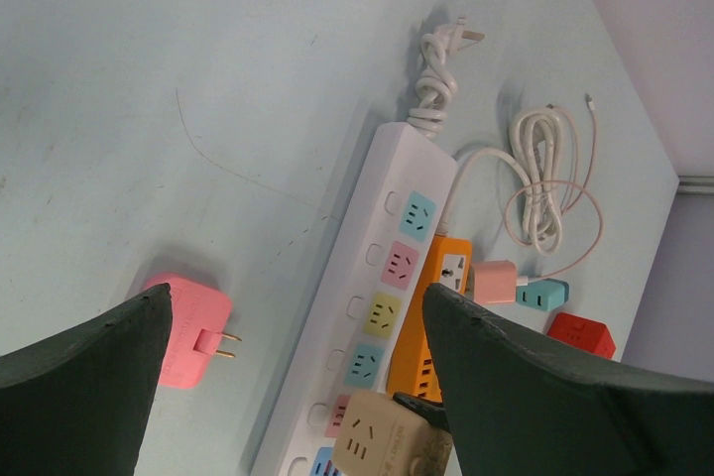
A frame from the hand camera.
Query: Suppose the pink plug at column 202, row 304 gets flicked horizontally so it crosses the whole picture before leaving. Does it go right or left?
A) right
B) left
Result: A
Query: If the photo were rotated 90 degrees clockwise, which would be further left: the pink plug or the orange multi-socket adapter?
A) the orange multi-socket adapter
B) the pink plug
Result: A
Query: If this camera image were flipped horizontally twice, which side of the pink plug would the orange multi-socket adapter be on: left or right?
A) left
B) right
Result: B
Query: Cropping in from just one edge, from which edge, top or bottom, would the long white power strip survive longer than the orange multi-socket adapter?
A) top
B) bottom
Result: B
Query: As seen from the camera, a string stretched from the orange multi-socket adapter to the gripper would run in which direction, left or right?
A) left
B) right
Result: A
